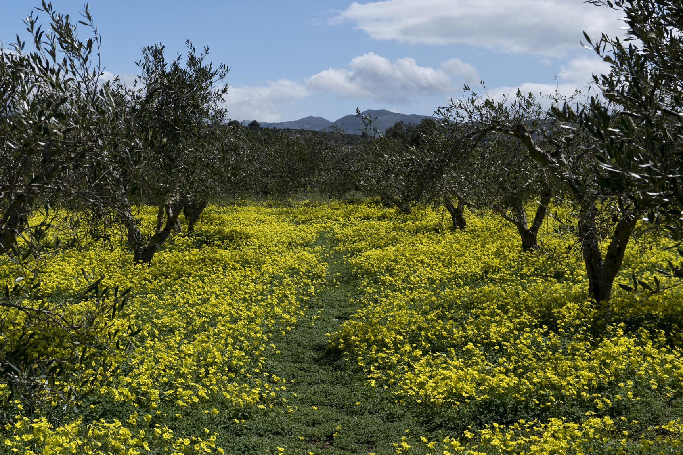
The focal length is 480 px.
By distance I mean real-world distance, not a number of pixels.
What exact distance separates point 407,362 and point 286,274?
8.66m

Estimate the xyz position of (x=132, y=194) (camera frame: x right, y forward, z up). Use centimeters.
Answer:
(-240, 556, 38)

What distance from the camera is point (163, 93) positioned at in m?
15.9

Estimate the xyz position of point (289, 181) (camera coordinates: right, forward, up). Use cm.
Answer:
(-421, 3926, 373)

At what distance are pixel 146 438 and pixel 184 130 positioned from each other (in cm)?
1075

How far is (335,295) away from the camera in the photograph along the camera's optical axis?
17018 millimetres

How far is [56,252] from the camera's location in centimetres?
612

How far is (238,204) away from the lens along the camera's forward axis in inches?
1622

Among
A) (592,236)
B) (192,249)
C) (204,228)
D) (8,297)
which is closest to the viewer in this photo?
(8,297)

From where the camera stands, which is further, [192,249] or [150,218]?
[150,218]

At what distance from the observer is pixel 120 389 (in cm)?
842

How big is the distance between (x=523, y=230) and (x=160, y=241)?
49.3 ft

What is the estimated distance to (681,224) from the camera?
5147 mm

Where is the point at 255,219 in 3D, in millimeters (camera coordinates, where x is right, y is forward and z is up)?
(-5850, 32984, 567)

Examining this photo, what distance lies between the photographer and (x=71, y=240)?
688cm

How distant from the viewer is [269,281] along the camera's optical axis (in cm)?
1745

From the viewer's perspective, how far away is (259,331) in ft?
40.7

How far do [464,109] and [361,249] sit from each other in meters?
12.0

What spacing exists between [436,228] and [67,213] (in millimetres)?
21309

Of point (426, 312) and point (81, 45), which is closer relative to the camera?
point (81, 45)

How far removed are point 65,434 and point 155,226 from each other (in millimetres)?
19789

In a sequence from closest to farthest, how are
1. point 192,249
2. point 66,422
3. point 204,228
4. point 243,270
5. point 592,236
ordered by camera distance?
point 66,422 → point 592,236 → point 243,270 → point 192,249 → point 204,228

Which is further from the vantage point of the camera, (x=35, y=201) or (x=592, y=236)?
(x=592, y=236)
